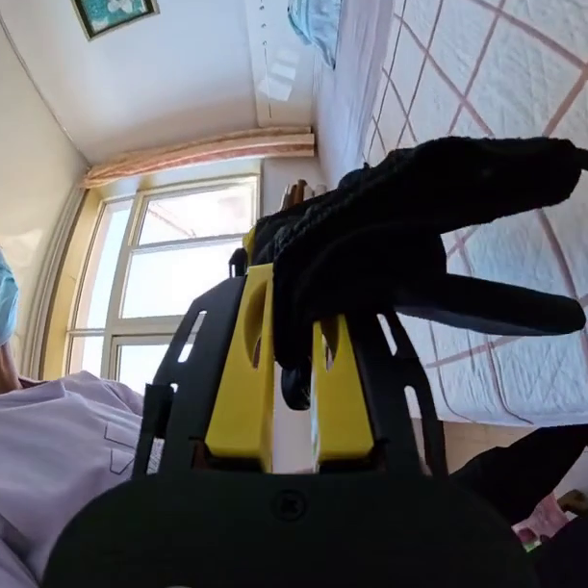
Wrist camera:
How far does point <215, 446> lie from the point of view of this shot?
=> 2.3 in.
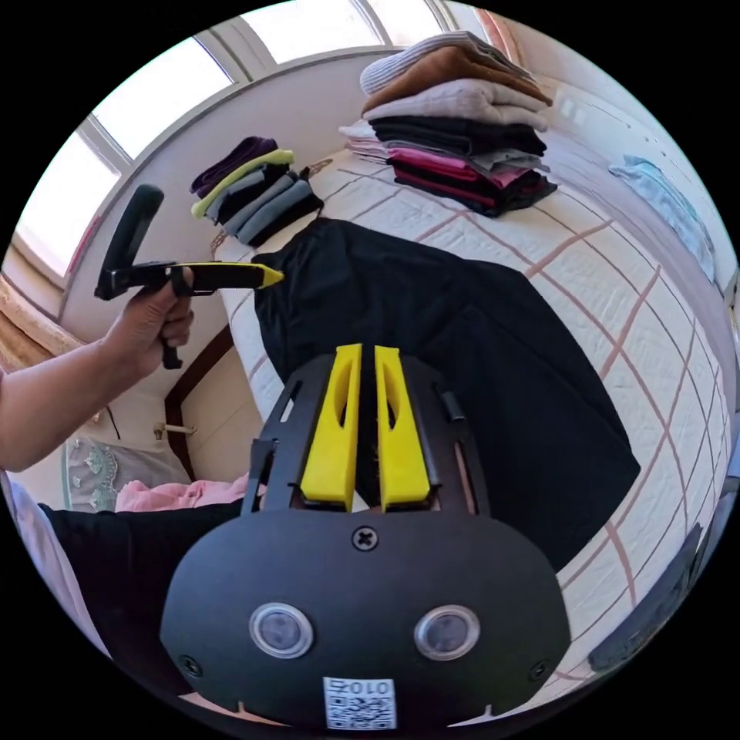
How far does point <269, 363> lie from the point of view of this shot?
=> 14.6 in.
